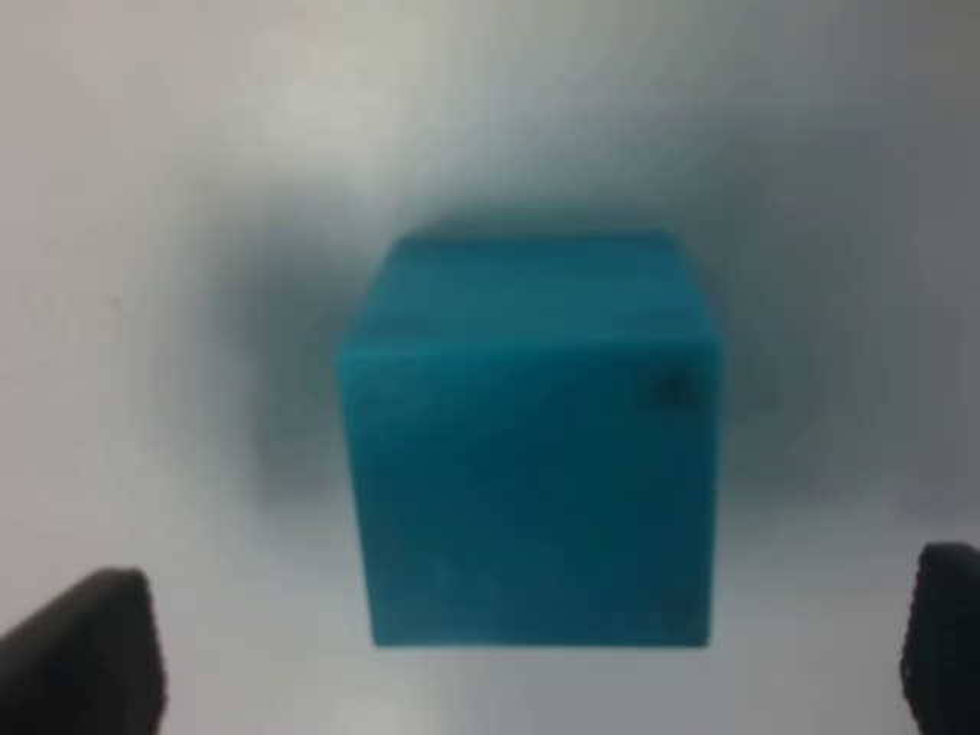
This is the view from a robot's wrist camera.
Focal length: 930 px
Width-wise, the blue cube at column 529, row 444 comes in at 38 millimetres.
